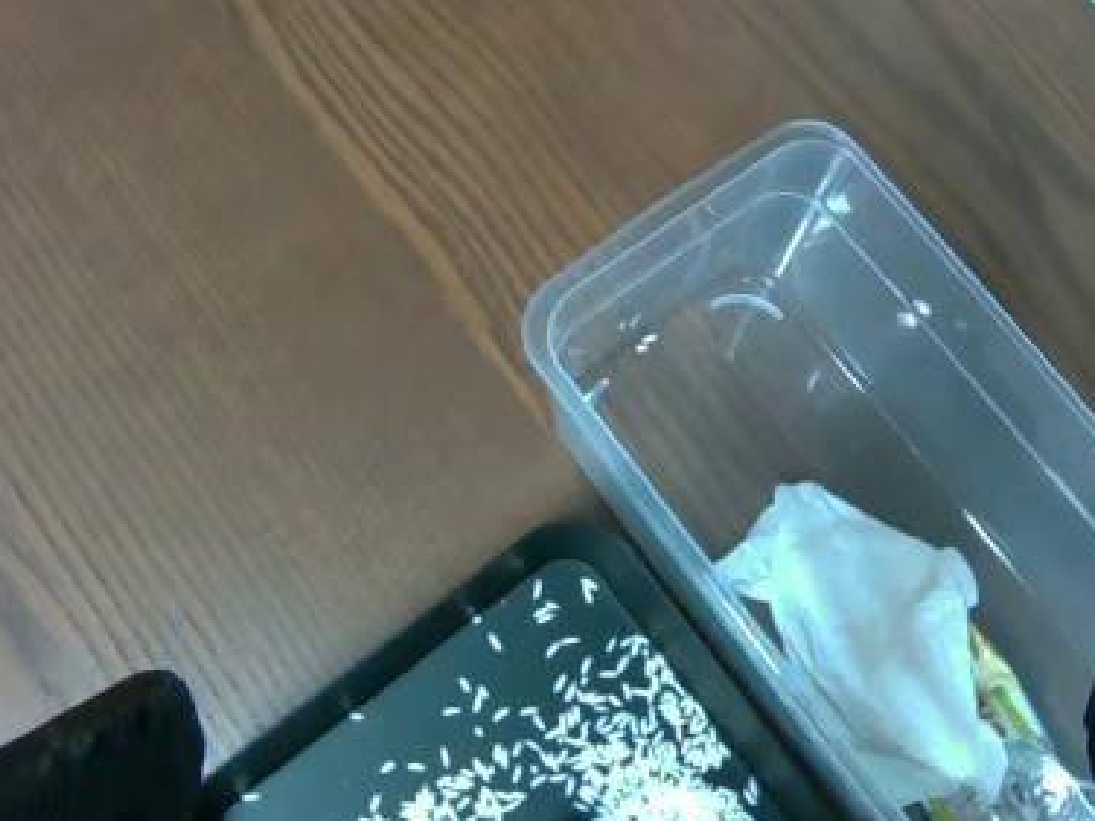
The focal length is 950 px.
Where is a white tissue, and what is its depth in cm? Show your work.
Location: (869, 595)
Edge pixels: (789, 487), (994, 795)
Apparent size = √((994 − 789)² + (795 − 487)²) = 370 px
True size ≈ 13.1 cm
Depth = focal length × true size ÷ apparent size = 950 × 13.1 ÷ 370 = 33.6 cm
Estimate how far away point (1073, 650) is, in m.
0.380
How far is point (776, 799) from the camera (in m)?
0.350
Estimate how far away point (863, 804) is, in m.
0.321
